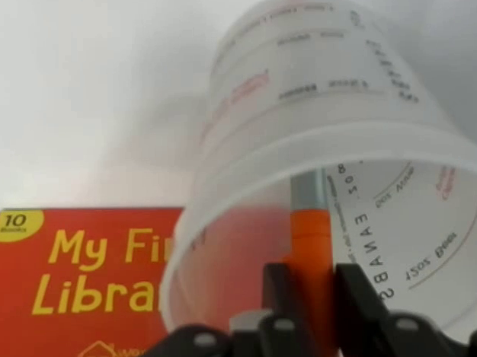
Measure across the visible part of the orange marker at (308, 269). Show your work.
True size ≈ 1.2 cm
Edge pixels: (292, 270), (332, 268)
Apparent size = √((332 − 292)² + (270 − 268)²) = 40 px
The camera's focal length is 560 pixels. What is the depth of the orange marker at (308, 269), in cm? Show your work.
Distance from the camera = focal length × true size / apparent size = 560 × 1.2 / 40 = 16.8 cm
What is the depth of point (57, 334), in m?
0.210
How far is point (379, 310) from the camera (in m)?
0.136
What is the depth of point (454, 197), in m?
0.171
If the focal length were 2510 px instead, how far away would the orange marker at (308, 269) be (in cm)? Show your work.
Distance from the camera = focal length × true size / apparent size = 2510 × 1.2 / 40 = 75.3 cm
